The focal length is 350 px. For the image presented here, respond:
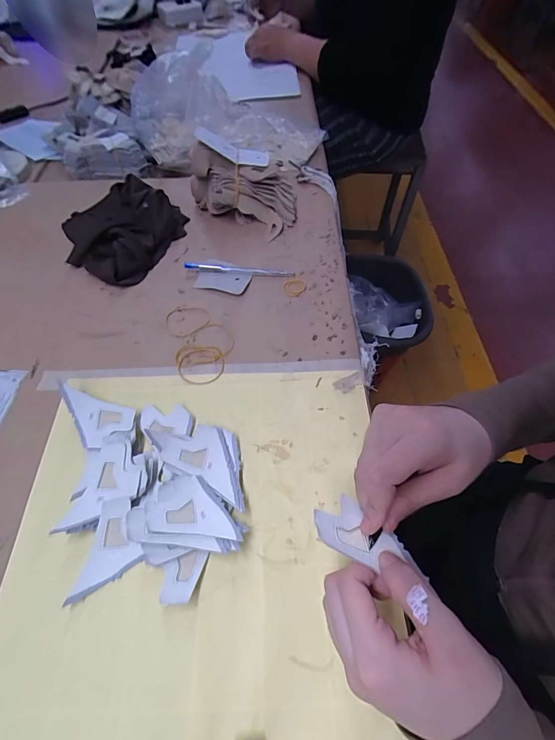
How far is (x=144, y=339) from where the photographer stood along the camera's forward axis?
1.319 ft

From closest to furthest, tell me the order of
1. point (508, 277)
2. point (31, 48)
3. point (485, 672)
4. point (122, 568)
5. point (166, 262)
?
point (485, 672), point (122, 568), point (166, 262), point (31, 48), point (508, 277)

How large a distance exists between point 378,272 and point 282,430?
86.6 cm

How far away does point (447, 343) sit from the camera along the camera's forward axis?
127.6 centimetres

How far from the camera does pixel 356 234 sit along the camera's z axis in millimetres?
1486

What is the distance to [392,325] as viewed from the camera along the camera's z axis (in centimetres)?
103.1

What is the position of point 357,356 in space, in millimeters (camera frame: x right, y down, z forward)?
(89, -15, 390)

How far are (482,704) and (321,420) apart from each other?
0.221 m

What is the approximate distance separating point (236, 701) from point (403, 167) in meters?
1.273

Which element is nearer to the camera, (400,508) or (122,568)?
(400,508)

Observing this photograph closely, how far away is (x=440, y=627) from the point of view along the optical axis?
0.602ft

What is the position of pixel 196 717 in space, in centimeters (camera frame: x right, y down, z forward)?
(-5.6, 23.9, 24.2)

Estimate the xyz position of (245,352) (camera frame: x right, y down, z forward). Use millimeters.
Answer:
(-36, -19, 391)

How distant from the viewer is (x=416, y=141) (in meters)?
1.028

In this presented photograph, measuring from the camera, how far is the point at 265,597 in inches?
10.78

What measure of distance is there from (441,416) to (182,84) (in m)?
0.648

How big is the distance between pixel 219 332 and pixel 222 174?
0.750 feet

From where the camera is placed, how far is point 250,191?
478 millimetres

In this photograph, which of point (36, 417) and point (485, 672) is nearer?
point (485, 672)

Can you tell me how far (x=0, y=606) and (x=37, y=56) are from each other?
1.193 meters

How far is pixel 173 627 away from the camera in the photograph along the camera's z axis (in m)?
0.267

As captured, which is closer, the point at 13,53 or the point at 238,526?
the point at 238,526

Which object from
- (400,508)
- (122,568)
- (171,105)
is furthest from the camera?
(171,105)
